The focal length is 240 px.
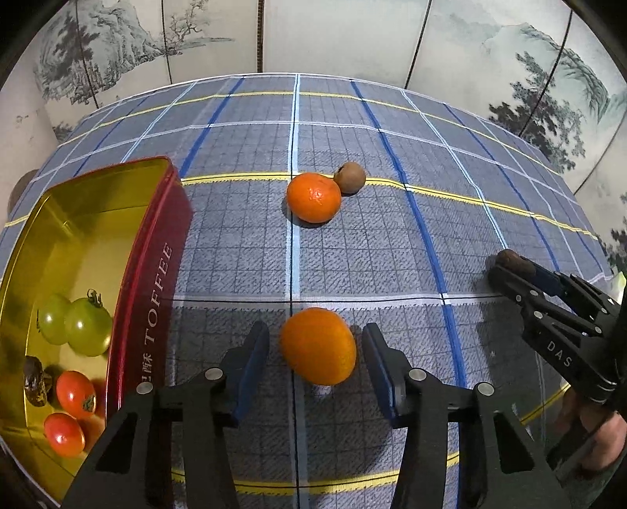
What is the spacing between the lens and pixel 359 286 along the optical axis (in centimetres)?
14.8

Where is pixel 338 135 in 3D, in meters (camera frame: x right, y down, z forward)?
(0.027, -0.142, 0.236)

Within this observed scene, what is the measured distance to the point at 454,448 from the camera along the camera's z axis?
3.77 inches

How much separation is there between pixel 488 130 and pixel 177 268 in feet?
1.924

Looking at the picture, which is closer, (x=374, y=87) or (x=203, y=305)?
(x=203, y=305)

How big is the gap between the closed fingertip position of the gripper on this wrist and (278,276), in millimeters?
38

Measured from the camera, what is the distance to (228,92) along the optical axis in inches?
11.59

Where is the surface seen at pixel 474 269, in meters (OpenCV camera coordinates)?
(0.129, 0.004, 0.163)

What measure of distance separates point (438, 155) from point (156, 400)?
0.329 m

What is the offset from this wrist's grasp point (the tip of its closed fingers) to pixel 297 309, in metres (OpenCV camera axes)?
(-0.009, -0.009, 0.007)

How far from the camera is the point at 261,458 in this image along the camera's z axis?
3.66 inches

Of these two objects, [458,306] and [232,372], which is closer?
[232,372]

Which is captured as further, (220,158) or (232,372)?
(220,158)

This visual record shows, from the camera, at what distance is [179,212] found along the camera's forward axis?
14.0 centimetres

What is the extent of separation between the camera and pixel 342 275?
150mm

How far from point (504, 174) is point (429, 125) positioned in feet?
0.457

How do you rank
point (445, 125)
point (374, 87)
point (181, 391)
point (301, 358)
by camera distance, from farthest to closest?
1. point (374, 87)
2. point (445, 125)
3. point (301, 358)
4. point (181, 391)

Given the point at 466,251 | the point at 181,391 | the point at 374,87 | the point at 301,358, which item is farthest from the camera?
the point at 374,87

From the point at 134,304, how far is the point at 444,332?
175 mm

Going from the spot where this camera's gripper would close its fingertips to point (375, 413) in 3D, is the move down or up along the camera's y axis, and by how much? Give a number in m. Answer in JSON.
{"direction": "down", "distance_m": 0.046}

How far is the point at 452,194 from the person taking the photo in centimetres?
20.8

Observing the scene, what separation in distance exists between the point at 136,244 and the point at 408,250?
0.169 meters

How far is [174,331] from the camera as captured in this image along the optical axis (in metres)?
0.122

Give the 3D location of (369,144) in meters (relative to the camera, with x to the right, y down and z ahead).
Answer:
(0.059, -0.129, 0.231)

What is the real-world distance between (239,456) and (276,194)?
0.178m

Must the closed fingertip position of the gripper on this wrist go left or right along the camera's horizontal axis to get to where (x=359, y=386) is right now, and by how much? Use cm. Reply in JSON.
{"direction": "right", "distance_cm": 2.5}

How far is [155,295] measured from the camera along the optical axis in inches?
4.25
